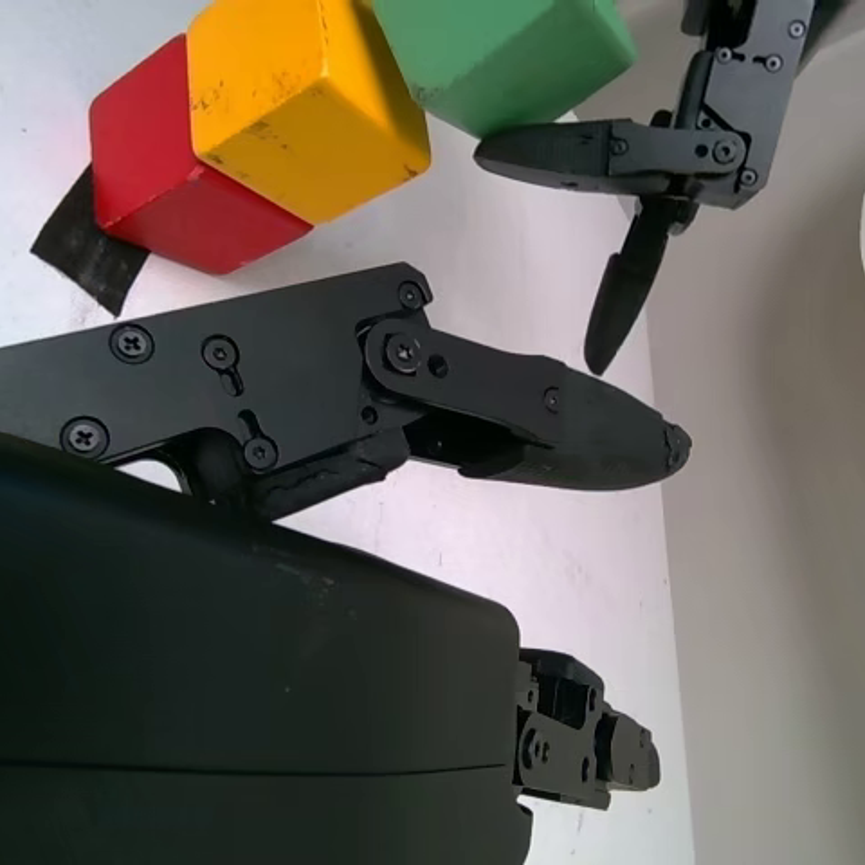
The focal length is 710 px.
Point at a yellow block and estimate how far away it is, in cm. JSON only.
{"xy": [305, 112], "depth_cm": 18.2}
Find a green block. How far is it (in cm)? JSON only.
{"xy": [489, 63], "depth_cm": 18.9}
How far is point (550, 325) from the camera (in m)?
0.580
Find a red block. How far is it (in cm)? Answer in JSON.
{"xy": [161, 199], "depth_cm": 20.5}
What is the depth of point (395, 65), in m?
0.206
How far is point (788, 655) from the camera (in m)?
0.739
